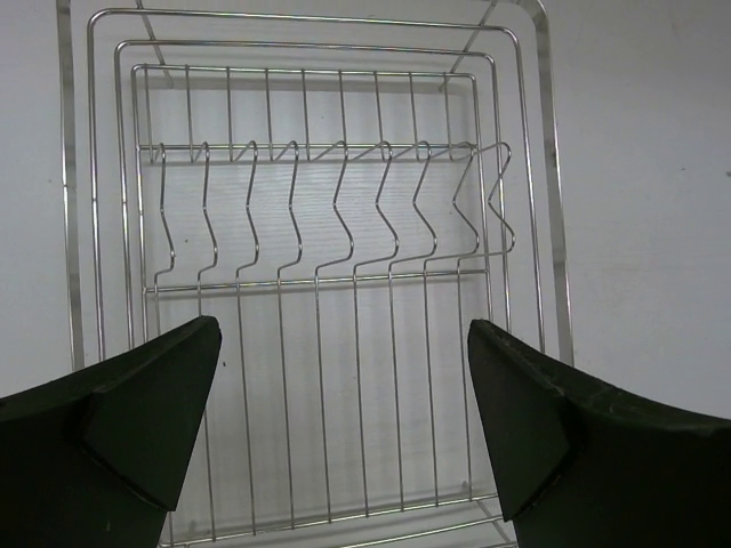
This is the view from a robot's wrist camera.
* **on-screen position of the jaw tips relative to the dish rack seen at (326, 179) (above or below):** below
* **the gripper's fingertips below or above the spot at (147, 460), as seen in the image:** above
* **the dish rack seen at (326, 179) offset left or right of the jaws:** 2.3 cm to the left
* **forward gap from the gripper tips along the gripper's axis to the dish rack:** 22.9 cm
